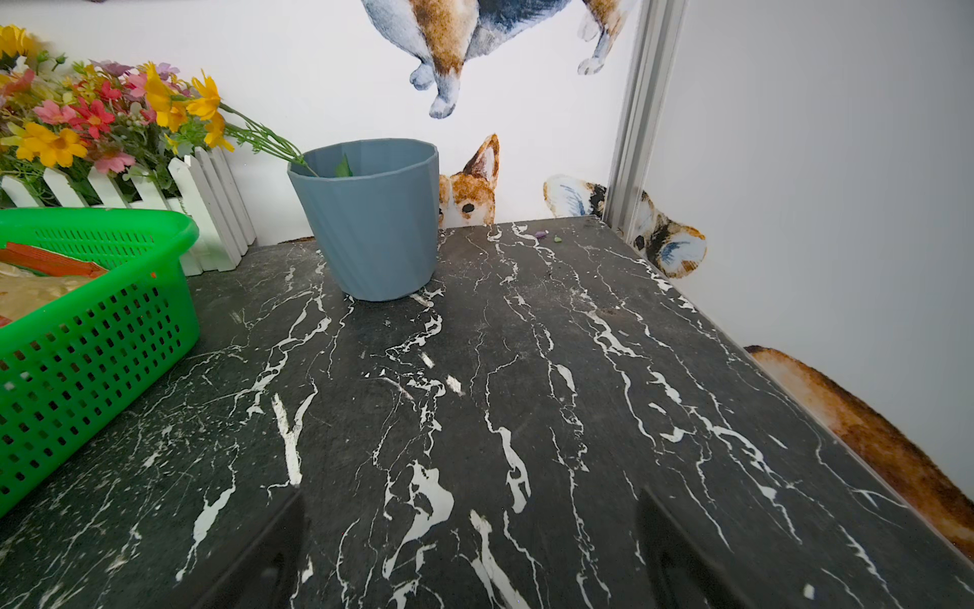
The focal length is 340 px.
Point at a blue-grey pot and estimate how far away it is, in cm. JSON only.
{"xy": [374, 227], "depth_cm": 28.9}
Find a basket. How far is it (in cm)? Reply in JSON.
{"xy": [79, 343], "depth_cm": 21.4}
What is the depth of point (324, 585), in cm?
16.5
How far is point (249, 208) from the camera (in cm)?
46.4
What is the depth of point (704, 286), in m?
0.388
